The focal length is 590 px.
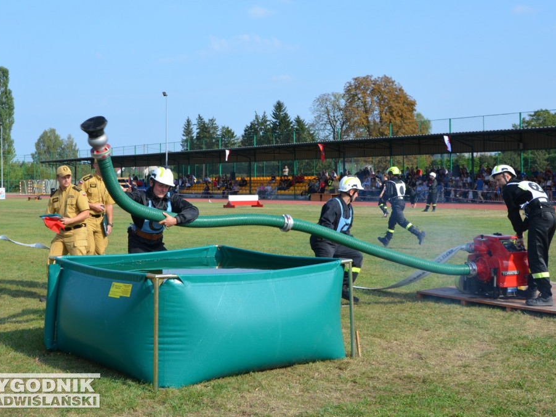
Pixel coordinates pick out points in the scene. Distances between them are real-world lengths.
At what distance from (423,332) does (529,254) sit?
1.96 metres

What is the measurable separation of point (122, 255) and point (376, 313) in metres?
3.29

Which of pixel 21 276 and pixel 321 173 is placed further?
pixel 321 173

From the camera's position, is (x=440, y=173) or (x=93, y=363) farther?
(x=440, y=173)

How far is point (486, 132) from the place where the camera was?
120 feet

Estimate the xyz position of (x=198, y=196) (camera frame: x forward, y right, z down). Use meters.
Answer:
(53.93, -7.28, -1.13)

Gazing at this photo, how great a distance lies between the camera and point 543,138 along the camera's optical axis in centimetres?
3759

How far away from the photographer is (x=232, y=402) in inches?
176

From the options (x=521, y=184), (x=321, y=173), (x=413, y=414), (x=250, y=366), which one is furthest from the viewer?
(x=321, y=173)

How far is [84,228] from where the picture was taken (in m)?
8.50

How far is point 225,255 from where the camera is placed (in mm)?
7359

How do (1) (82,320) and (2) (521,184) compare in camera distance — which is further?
(2) (521,184)

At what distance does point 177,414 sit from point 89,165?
3075 inches

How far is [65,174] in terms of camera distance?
8312 millimetres

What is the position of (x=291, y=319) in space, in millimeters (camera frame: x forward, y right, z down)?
(5065, 117, 962)

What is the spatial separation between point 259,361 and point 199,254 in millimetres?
2494

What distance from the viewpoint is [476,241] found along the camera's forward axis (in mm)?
8107

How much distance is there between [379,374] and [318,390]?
722 millimetres

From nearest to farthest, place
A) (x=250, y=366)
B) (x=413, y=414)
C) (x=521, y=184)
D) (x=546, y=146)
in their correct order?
1. (x=413, y=414)
2. (x=250, y=366)
3. (x=521, y=184)
4. (x=546, y=146)

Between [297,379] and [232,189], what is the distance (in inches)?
1919

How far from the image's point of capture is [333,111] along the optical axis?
7415 cm

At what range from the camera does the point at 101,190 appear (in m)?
9.38

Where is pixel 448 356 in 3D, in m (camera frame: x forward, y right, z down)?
(5.72, 1.67, 1.45)
